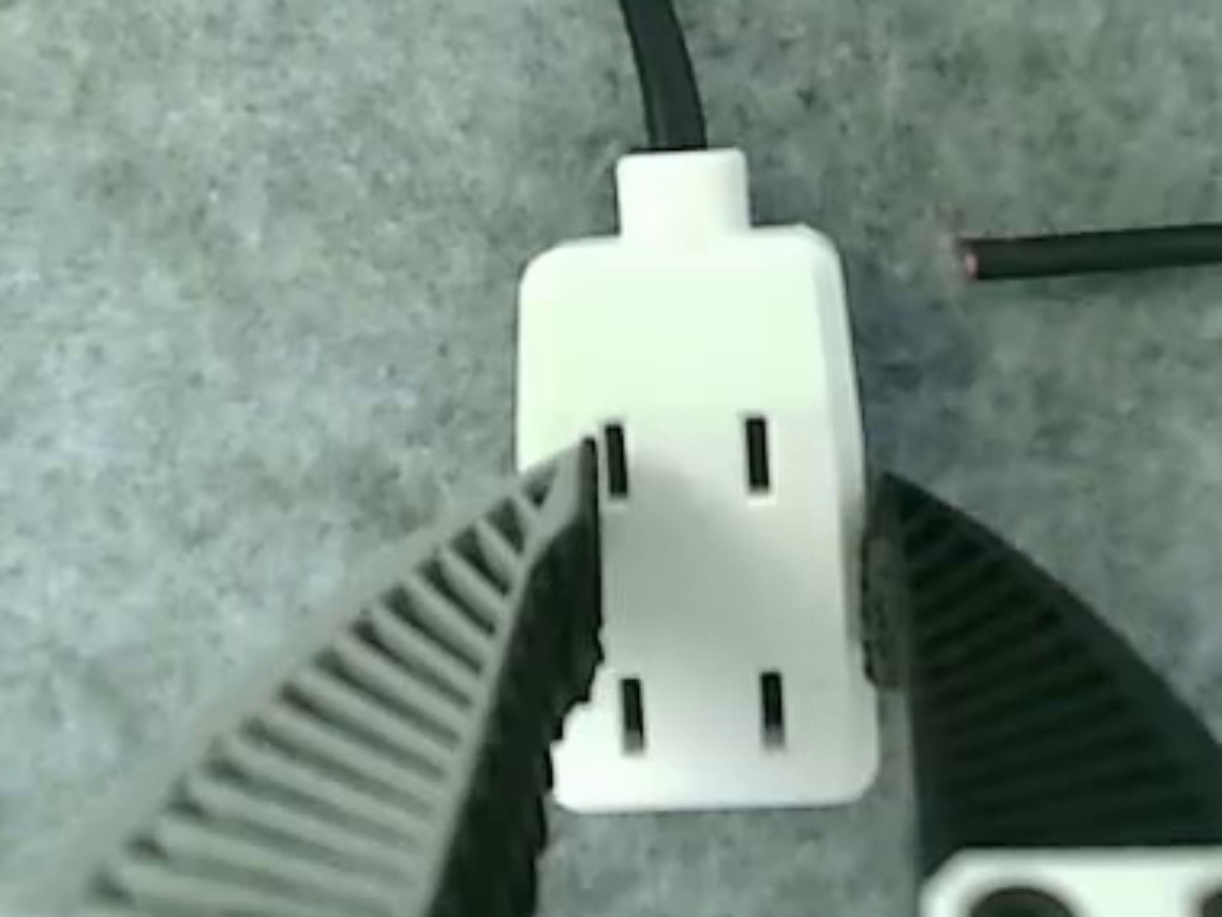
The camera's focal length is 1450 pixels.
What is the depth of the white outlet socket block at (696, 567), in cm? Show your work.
Actual size ≈ 5.5 cm
Edge pixels: (676, 155), (709, 804)
Apparent size = √((709 − 676)² + (804 − 155)²) = 650 px
Distance = focal length × actual size / apparent size = 1450 × 5.5 / 650 = 12.3 cm
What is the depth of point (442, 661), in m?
0.094
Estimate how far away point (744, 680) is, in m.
0.121
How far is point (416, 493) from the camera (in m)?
0.139
